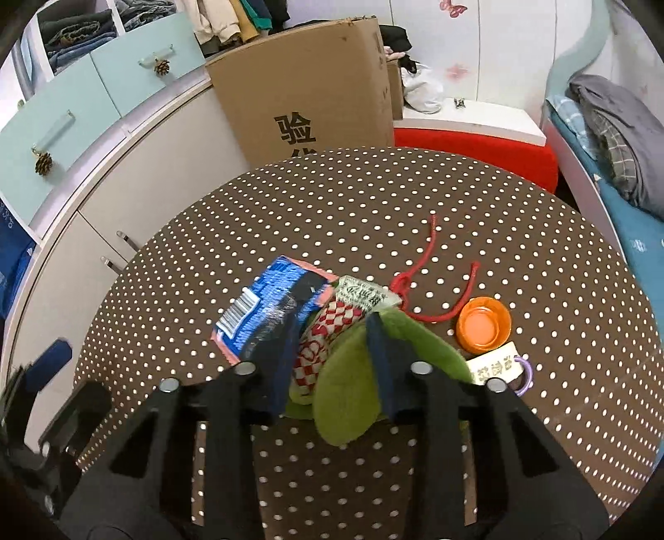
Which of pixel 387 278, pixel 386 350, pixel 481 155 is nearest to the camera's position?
pixel 386 350

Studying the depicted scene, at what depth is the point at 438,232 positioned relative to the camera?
0.538ft

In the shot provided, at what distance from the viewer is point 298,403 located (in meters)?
0.109

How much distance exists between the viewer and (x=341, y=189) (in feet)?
0.685

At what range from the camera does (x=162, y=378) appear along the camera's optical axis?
13.8 cm

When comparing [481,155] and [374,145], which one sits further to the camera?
[481,155]

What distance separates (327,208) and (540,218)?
17.5 centimetres

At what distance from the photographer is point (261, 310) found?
132 mm

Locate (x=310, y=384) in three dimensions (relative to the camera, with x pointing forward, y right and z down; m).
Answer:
(0.106, -0.010, 0.058)

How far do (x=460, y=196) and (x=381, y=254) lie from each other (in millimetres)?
84

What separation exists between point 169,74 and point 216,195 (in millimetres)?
642

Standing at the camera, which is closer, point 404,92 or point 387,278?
point 387,278

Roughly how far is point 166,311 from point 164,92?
2.401 ft

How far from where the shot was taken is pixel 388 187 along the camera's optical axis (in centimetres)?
20.0

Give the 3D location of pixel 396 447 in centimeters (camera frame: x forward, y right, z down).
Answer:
(9.5, 3.1, 9.2)

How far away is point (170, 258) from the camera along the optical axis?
20.9 cm

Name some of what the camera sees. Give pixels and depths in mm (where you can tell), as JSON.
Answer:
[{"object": "round brown polka-dot table", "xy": [373, 199], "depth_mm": 195}, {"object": "red cord", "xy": [400, 283]}, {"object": "purple ring", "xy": [530, 374]}, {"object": "blue snack wrapper", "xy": [270, 307], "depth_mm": 131}, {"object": "orange bottle cap", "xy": [483, 322], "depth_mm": 114}]

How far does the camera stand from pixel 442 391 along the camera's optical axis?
6.2cm
